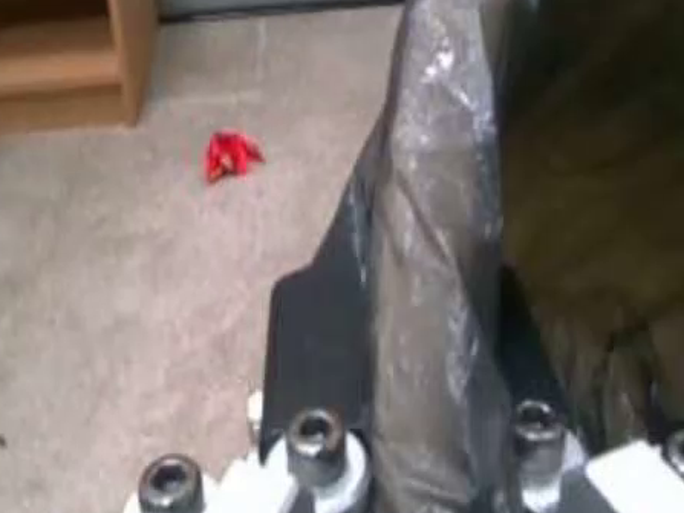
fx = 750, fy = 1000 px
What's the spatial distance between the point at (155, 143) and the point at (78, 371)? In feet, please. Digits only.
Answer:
1.3
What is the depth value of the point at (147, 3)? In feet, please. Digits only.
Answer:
4.4
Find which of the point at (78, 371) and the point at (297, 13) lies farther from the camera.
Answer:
point at (297, 13)
